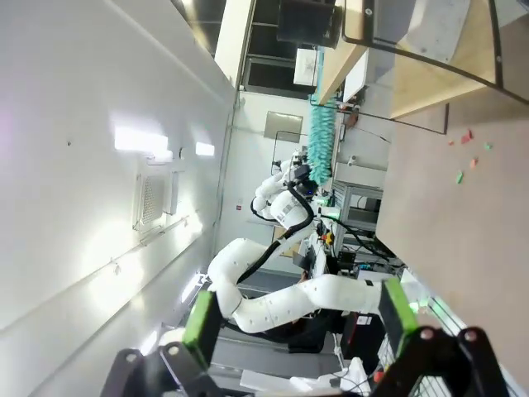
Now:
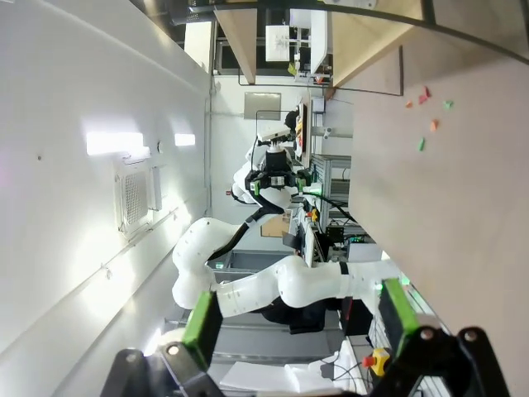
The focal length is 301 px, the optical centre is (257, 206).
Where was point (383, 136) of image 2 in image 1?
[421, 168]
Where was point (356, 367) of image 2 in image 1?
[366, 382]
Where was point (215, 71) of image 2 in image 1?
[241, 86]
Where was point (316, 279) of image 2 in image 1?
[345, 292]
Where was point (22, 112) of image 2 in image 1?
[57, 96]
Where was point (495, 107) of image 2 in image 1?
[527, 153]
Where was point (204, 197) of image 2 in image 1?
[216, 208]
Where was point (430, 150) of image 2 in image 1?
[467, 184]
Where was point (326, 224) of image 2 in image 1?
[339, 249]
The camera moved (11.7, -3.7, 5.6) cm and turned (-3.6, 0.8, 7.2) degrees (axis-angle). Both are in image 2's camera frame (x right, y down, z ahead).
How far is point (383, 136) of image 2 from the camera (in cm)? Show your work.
Same point in image 1: (421, 168)
Lens distortion: too large to triangulate
Estimated depth ≈ 69.8 cm
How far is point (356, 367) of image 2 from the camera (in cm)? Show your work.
Same point in image 1: (366, 382)
Lens distortion: too large to triangulate
Estimated depth ≈ 90.3 cm
